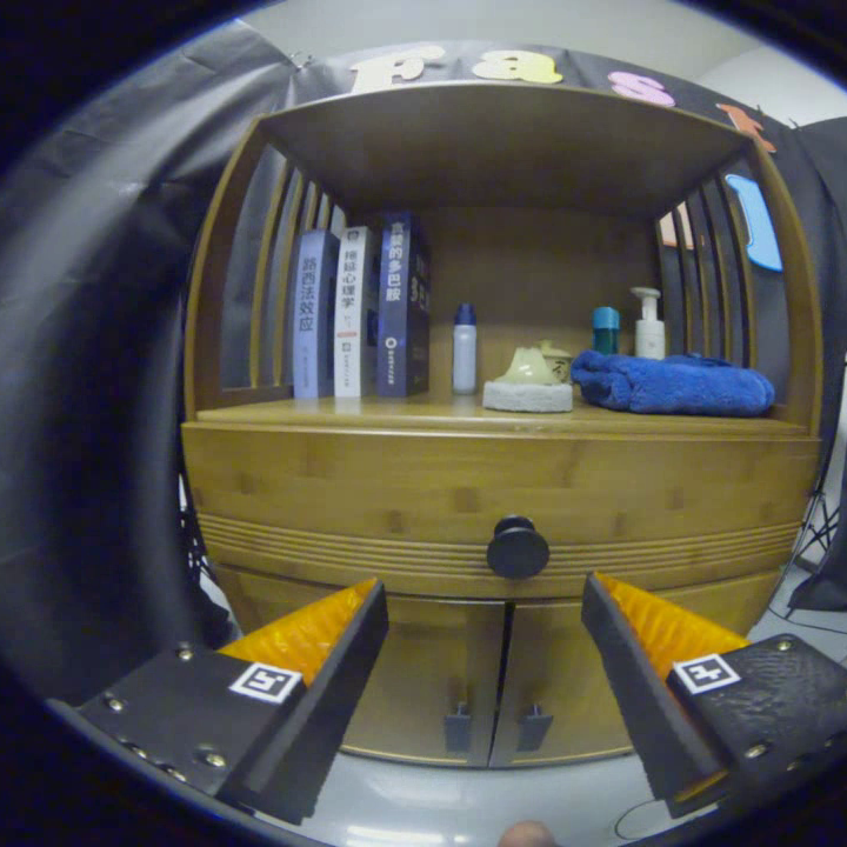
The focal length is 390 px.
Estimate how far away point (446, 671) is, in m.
0.297
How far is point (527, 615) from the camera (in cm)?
27.8
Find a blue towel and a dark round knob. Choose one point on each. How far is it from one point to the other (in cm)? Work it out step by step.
Blue towel: at (678, 384), depth ≈ 29.8 cm
Dark round knob: at (515, 548), depth ≈ 24.0 cm
Difference in the image plane ≈ 20.0 cm
Depth difference = 29.8 − 24.0 = 5.8 cm
Straight-line distance = √(difference in the image plane² + depth difference²) = √(20.0² + 5.8²) = 20.8 cm
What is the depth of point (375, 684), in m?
0.301
